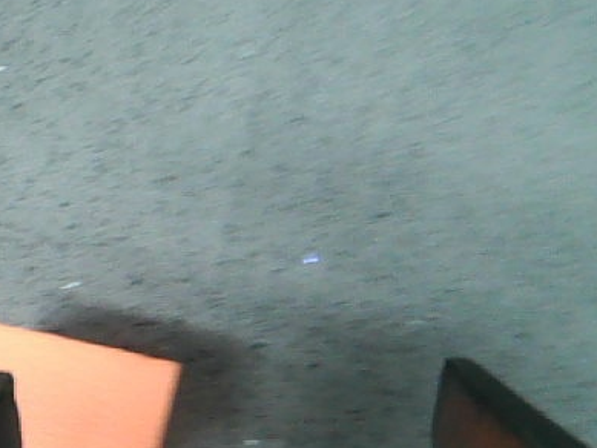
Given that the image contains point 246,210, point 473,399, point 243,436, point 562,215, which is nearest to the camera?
point 473,399

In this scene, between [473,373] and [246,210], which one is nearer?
[473,373]

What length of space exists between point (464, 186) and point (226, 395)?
5.04 inches

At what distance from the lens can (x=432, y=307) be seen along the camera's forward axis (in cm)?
30.3

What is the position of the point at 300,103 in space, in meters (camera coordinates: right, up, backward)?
(0.001, 0.050, -0.315)

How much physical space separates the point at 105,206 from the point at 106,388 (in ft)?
0.314

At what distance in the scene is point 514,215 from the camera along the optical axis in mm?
317

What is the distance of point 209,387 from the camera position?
281 millimetres

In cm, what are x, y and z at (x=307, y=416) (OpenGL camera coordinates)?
(0.3, -7.2, -28.4)

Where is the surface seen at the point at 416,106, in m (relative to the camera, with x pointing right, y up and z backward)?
(0.049, 0.049, -0.322)

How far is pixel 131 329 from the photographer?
0.282m

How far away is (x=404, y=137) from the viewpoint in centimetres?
31.8

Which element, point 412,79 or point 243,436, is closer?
point 243,436

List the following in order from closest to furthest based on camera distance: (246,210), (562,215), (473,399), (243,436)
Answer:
(473,399) → (243,436) → (246,210) → (562,215)

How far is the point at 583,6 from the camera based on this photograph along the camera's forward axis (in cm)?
34.6

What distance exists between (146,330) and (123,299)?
1.5 cm

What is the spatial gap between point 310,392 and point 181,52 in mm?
147

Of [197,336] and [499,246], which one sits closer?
[197,336]

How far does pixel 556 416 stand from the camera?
30.1 cm

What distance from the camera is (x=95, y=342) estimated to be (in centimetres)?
27.9

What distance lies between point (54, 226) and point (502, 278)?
17.8 cm

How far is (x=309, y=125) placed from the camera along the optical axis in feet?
1.028

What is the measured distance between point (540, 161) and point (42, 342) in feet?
0.703
